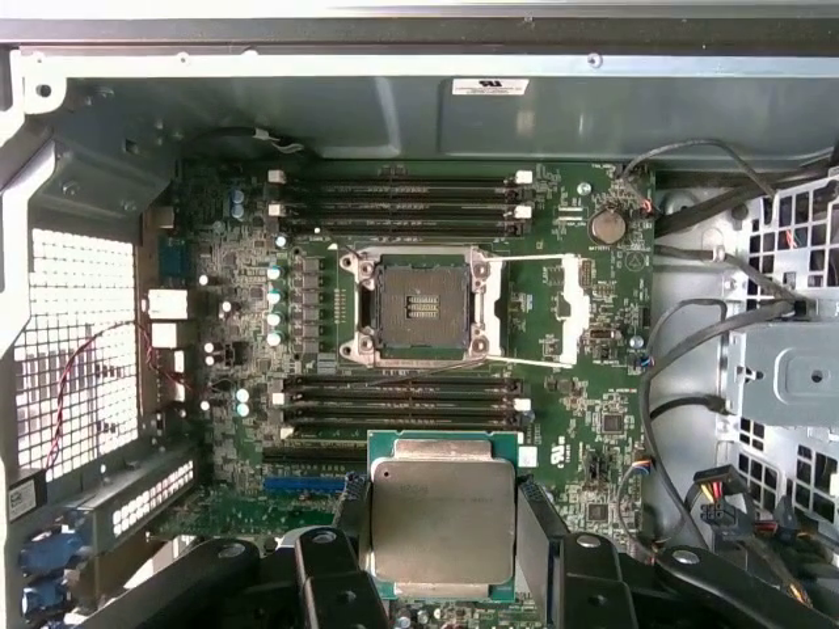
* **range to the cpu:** 0.153m
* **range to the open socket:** 0.324m
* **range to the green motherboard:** 0.331m
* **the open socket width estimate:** 0.087m
